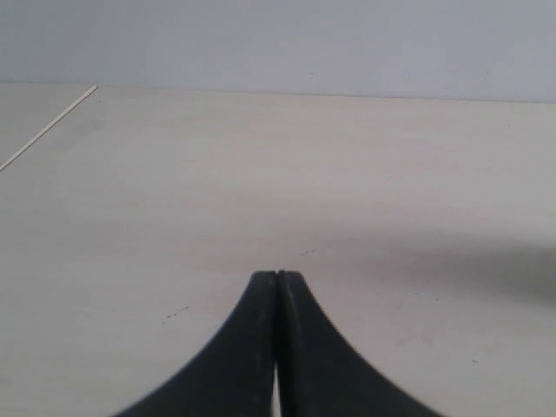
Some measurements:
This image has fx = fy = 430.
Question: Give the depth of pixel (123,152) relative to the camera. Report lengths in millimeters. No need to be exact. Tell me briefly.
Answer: Around 532 millimeters.

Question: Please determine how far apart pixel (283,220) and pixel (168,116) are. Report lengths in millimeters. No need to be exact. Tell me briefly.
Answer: Approximately 283 millimeters.

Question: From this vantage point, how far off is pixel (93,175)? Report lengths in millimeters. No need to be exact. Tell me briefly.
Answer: Maybe 490 millimeters.

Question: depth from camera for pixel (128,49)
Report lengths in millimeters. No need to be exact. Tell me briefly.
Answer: I'd estimate 661 millimeters.

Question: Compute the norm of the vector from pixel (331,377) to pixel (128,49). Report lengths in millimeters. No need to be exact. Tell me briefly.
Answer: Roughly 682 millimeters.

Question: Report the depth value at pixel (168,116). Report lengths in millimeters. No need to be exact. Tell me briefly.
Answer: It's 612 millimeters away.

